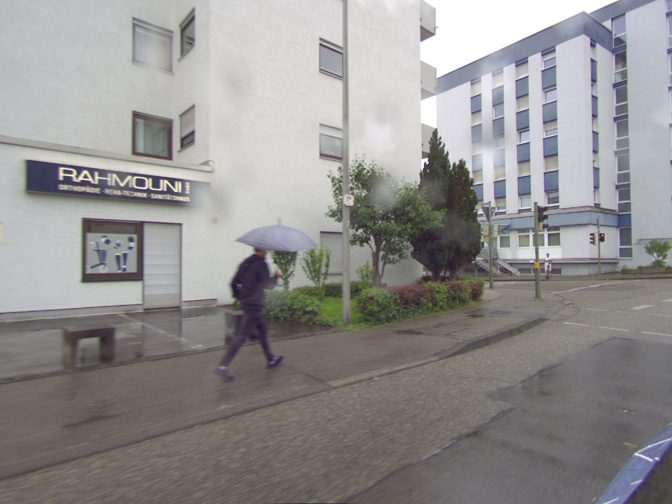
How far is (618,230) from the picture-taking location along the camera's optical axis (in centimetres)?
3559

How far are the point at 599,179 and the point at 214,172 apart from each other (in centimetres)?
3303

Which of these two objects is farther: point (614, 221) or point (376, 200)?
point (614, 221)

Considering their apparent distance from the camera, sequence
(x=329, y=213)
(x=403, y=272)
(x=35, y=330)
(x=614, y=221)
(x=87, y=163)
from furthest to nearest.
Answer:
(x=614, y=221), (x=403, y=272), (x=329, y=213), (x=87, y=163), (x=35, y=330)

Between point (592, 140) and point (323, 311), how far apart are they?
32508 millimetres

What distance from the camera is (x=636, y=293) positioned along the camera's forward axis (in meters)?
15.6

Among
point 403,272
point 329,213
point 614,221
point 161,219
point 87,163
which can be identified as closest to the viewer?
point 87,163

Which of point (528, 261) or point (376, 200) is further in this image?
point (528, 261)

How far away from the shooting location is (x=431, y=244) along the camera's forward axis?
12.9 m

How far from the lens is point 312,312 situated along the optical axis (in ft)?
26.7

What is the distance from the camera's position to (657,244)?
99.6ft

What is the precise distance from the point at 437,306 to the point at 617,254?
3249cm

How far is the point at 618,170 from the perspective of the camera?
35.9 meters

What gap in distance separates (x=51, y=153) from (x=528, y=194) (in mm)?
36232

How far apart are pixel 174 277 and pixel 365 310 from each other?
5003 millimetres

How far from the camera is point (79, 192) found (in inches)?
339

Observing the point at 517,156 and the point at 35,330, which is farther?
the point at 517,156

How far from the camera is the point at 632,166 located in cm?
3783

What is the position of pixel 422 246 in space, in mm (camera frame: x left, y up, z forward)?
(-2764, 173, 13558)

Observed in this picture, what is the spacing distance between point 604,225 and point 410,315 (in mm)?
31473

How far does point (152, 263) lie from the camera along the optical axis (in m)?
9.89

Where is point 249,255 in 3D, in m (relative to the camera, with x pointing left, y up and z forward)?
(1.05, -0.04, 4.99)

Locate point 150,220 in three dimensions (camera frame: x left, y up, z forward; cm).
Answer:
(450, 73, 987)
